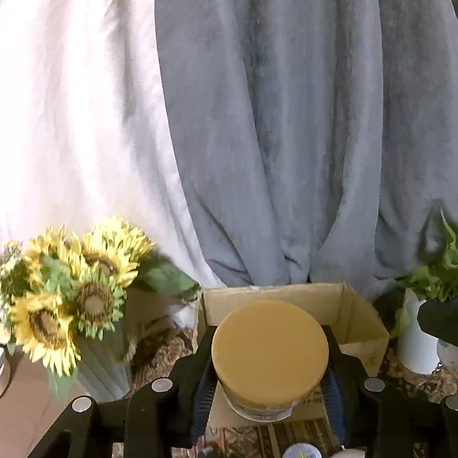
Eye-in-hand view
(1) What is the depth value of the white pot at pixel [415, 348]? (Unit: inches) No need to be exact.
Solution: It's about 16 inches away.
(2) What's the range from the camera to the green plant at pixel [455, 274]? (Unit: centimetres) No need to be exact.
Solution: The green plant at pixel [455, 274] sits about 36 centimetres away.
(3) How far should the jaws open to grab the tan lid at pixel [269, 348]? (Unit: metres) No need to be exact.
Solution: Somewhere near 0.04 metres.
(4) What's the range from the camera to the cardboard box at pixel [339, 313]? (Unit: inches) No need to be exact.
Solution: About 18 inches from the camera.
